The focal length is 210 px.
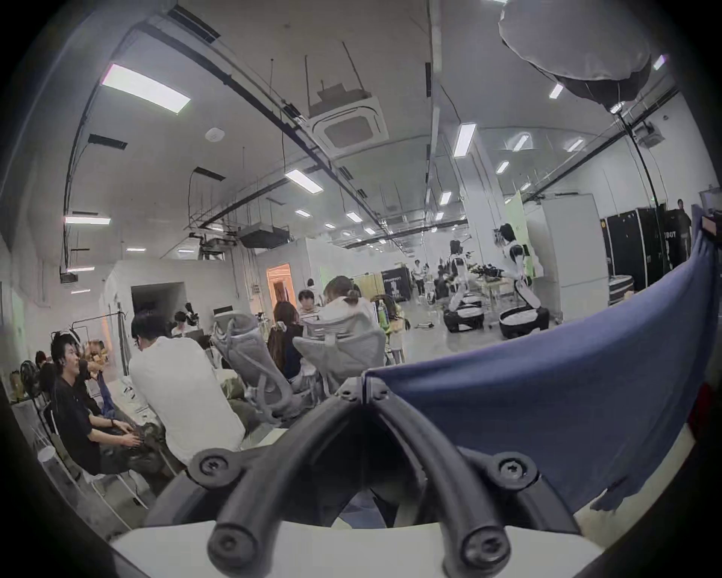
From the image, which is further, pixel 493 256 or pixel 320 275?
pixel 320 275

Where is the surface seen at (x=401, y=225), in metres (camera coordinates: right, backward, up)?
(1.524, -7.837, 2.440)

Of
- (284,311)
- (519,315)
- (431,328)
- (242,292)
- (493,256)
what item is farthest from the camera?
(242,292)

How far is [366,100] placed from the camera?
1.880 meters

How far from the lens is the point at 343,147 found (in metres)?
2.779

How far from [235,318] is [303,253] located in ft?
18.656

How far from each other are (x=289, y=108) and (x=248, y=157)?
1.967 m

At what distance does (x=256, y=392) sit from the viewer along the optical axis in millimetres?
1189

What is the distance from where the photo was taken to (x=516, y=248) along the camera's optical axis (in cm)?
221.0

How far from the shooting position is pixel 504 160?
4.826 metres

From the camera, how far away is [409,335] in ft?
12.748

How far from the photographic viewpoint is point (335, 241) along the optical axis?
7994mm

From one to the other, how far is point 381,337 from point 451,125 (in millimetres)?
6177

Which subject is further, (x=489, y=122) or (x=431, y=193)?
(x=431, y=193)

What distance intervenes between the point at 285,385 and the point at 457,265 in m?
3.053

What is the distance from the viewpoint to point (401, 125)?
14.201ft

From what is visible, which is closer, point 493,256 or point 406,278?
point 493,256

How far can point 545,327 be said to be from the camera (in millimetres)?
2059

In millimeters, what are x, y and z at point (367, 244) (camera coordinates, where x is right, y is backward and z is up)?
(220, -8018, 1705)

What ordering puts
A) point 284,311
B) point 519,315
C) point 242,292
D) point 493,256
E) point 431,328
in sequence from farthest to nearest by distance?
point 242,292, point 493,256, point 431,328, point 519,315, point 284,311

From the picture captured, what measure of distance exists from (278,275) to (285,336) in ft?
19.514

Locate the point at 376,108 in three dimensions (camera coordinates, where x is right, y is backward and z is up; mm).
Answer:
(184, -2035, 2248)

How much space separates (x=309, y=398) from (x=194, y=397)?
852 millimetres
